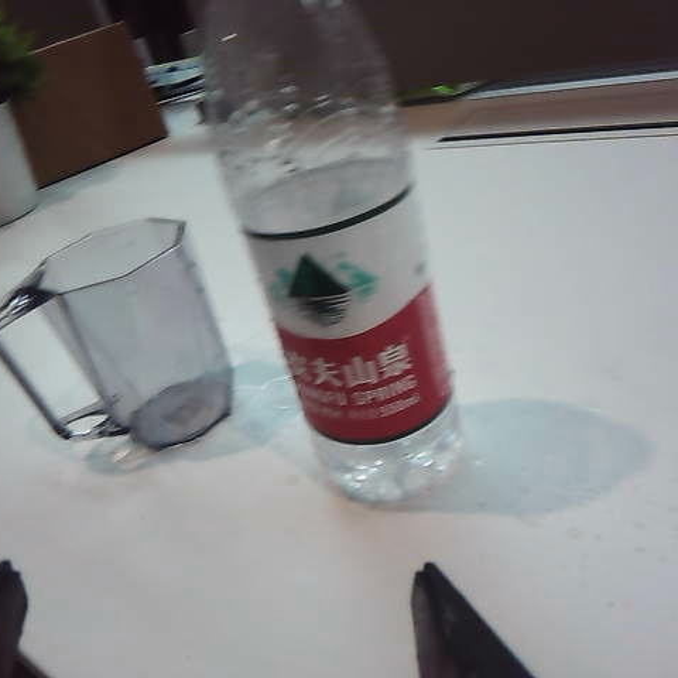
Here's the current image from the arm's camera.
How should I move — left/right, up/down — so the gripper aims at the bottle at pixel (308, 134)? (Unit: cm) right: 1.4; up: 3.2
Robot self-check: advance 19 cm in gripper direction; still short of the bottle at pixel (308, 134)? no
